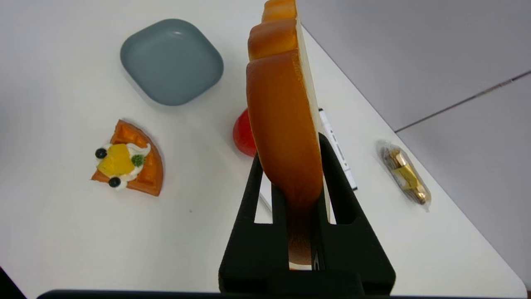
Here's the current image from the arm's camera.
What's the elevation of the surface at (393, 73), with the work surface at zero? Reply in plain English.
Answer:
Its height is 8.6 cm.
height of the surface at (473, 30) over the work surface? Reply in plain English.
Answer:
Its height is 21.5 cm.
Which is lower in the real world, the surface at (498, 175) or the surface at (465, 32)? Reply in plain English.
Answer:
The surface at (498, 175) is lower.
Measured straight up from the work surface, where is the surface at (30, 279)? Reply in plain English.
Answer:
It's 0.0 cm up.
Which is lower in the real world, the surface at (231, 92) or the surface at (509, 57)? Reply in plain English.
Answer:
It's the surface at (231, 92).
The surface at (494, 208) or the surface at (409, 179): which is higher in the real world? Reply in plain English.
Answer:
The surface at (494, 208) is higher.
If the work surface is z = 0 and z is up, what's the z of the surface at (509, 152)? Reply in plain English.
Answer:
Its height is 14.9 cm.
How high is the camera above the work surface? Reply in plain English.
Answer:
The camera is at 40.4 cm.
